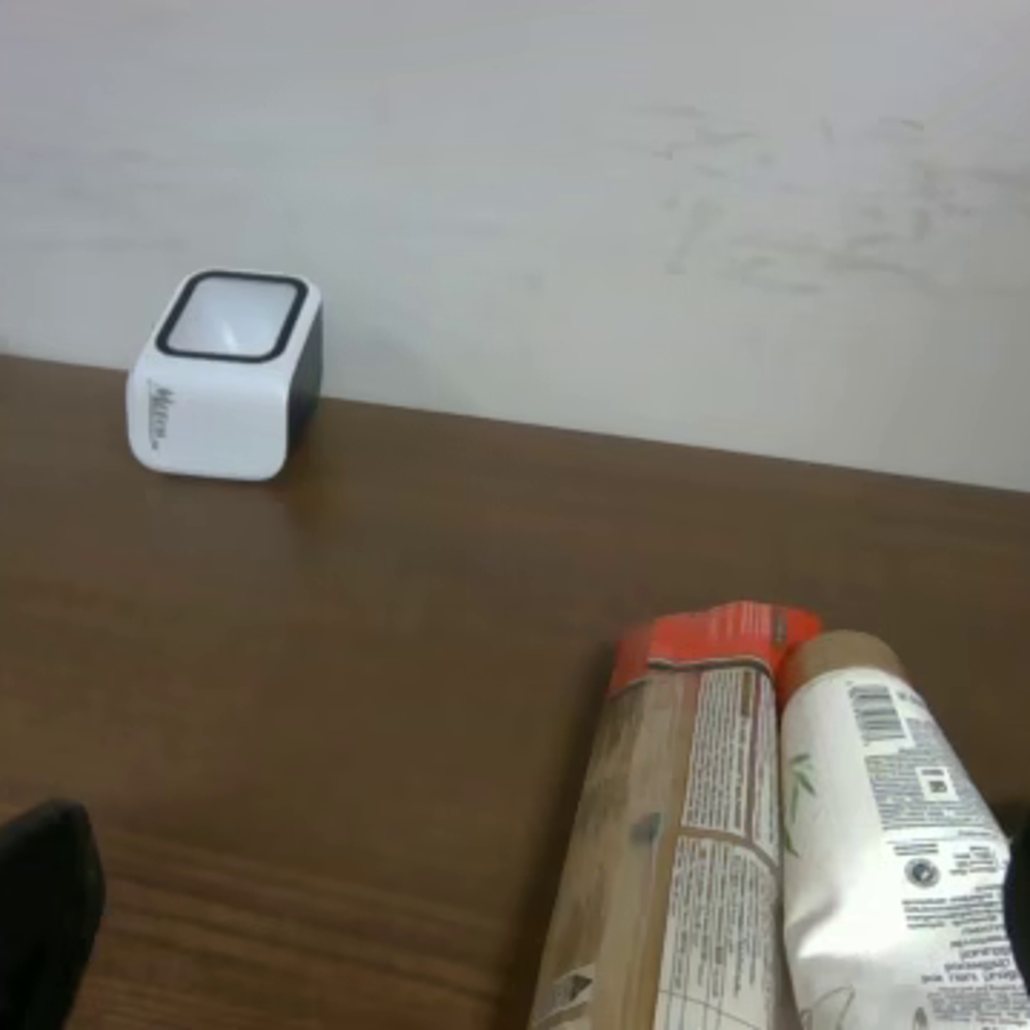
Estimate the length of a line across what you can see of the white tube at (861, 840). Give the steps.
Real span ≈ 5.4 cm
Opposite edges: (786, 851), (993, 821)
Span in pixels = √((993 − 786)² + (851 − 821)²) = 209 px
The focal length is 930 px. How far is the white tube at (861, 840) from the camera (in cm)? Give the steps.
Distance = focal length × real span ÷ span in pixels = 930 × 5.4 ÷ 209 = 24.0 cm
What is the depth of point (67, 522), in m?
0.481
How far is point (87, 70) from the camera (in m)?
0.576
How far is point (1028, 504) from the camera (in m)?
0.597
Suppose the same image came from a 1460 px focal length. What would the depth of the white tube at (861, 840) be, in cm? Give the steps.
Distance = focal length × real span ÷ span in pixels = 1460 × 5.4 ÷ 209 = 37.7 cm
